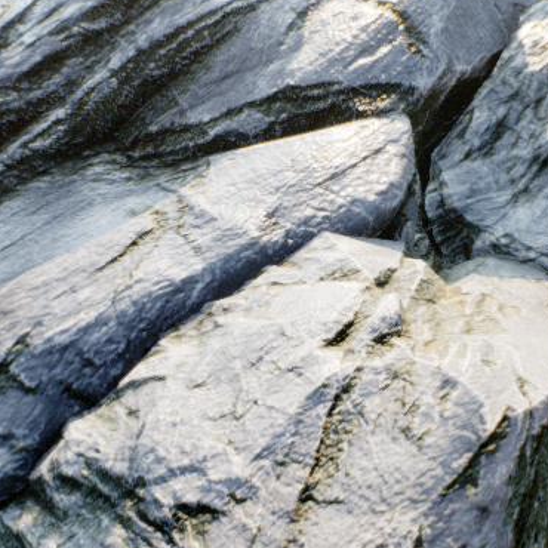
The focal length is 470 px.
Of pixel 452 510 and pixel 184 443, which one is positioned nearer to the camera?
pixel 452 510

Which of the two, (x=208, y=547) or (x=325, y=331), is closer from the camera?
(x=208, y=547)

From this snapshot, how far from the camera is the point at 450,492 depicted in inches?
98.7

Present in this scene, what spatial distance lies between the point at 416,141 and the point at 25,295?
238 inches

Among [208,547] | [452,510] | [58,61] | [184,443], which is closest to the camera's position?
[452,510]

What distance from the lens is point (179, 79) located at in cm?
903

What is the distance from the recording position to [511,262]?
6.10m

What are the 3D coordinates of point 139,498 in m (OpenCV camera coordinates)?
(-0.95, 1.61, 3.65)

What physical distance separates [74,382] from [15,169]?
17.3 ft

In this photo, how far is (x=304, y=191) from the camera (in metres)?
5.83

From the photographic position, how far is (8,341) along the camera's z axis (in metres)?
5.84

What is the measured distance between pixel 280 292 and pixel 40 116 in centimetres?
721

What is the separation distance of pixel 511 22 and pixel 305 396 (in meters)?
8.69

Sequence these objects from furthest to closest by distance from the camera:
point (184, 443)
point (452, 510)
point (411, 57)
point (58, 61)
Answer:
point (58, 61), point (411, 57), point (184, 443), point (452, 510)

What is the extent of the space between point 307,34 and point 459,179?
3792 millimetres

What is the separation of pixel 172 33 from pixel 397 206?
242 inches

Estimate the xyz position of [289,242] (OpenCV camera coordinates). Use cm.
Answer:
(20, -38, 540)

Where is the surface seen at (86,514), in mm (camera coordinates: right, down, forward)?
(-1508, 1942, 4151)

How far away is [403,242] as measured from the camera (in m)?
6.00

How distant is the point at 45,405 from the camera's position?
5468 millimetres

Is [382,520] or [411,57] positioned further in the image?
[411,57]

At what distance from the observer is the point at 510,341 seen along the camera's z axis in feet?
11.3

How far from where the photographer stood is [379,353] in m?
3.32
